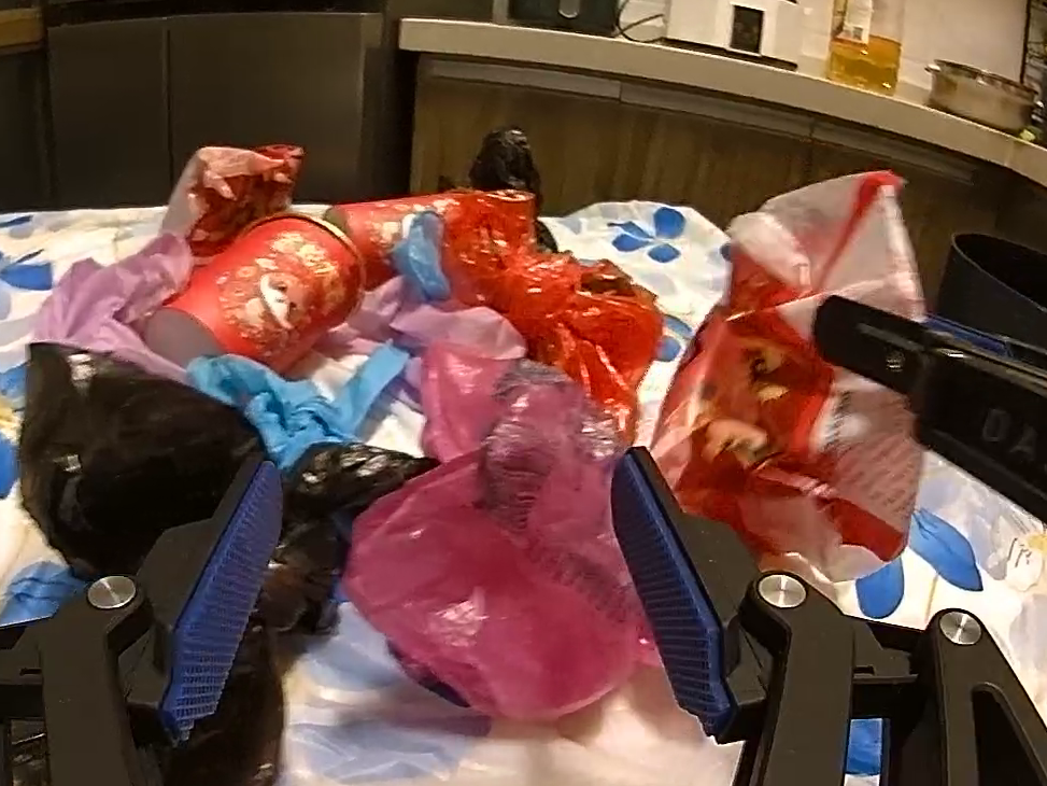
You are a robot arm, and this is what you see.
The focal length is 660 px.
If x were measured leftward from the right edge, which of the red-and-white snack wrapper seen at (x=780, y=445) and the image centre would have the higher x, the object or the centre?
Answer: The centre.
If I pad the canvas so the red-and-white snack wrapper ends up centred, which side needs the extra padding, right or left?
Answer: Right.
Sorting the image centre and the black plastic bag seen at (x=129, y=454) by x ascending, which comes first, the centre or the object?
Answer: The object.
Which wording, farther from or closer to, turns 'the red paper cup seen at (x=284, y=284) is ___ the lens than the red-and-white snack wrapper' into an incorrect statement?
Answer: Closer to.
